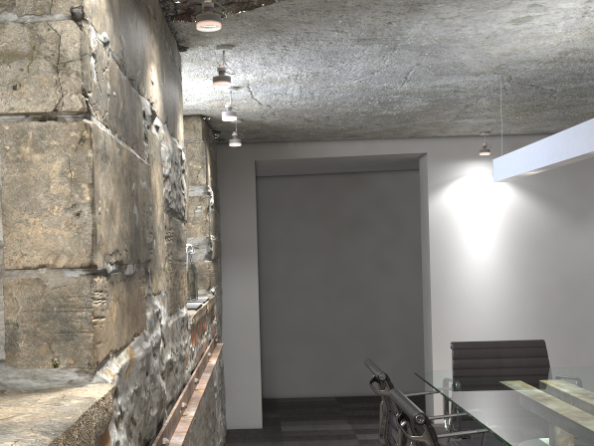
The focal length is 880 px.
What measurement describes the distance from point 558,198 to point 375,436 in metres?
2.25

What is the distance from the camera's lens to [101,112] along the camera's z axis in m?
1.71

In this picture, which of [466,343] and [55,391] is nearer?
[55,391]

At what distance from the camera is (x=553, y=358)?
6.68 metres

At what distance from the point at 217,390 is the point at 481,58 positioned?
256 cm

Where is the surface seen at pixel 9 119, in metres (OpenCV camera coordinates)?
(-0.51, -0.18, 1.57)

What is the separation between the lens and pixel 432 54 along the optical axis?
3.89 m

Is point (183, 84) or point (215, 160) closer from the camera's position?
point (183, 84)

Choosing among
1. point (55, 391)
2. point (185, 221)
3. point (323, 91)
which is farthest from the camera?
point (323, 91)

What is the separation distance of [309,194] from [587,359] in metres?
2.77

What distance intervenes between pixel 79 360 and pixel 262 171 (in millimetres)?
6018

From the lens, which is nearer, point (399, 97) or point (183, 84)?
point (183, 84)

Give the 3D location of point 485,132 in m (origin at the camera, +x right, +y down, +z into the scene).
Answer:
(1.36, -0.65, 6.50)

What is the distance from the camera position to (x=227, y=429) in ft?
21.5

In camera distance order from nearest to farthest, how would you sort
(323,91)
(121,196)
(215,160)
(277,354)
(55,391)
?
(55,391), (121,196), (323,91), (215,160), (277,354)

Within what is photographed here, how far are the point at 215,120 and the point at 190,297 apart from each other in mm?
1416

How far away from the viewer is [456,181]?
22.0 ft

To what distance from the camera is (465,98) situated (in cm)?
504

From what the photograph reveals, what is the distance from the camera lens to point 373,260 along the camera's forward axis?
316 inches

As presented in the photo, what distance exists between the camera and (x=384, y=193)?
8043 mm

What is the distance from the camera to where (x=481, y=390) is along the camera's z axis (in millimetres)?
3713

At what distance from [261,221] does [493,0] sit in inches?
199

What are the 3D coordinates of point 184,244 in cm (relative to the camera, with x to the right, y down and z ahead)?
(-45, 8, 349)
